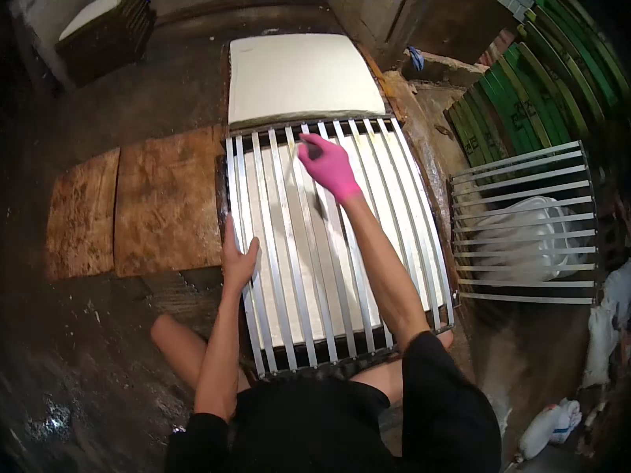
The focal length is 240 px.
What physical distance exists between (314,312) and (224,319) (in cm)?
18.9

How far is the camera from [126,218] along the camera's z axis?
0.753 m

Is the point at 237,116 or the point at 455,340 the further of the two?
the point at 455,340

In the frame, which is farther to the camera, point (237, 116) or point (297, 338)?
point (237, 116)

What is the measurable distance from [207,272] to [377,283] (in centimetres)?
61.5

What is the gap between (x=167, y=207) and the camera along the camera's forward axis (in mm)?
792

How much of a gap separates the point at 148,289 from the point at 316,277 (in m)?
0.645

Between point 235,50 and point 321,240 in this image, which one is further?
point 235,50

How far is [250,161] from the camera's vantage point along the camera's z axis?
56.4 centimetres

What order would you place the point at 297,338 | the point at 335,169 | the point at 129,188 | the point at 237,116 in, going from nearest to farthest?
the point at 335,169 < the point at 297,338 < the point at 237,116 < the point at 129,188

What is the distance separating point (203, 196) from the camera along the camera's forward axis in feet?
2.669

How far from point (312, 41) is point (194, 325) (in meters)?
1.076

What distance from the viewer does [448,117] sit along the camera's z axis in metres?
1.021

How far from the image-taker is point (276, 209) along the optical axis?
0.540 meters

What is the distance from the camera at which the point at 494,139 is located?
2.562 ft

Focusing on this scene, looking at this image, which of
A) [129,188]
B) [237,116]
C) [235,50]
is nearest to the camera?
[237,116]

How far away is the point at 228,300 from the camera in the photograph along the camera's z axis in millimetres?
429

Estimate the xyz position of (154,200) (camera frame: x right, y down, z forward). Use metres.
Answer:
(-0.620, -0.142, 0.786)

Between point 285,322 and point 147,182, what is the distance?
2.602ft

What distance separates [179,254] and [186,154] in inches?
15.90

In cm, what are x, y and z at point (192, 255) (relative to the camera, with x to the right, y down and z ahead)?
(-42.4, 6.7, 76.1)

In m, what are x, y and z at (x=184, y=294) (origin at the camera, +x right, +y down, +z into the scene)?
(-0.451, 0.203, 0.735)

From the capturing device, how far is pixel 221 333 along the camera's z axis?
384 millimetres
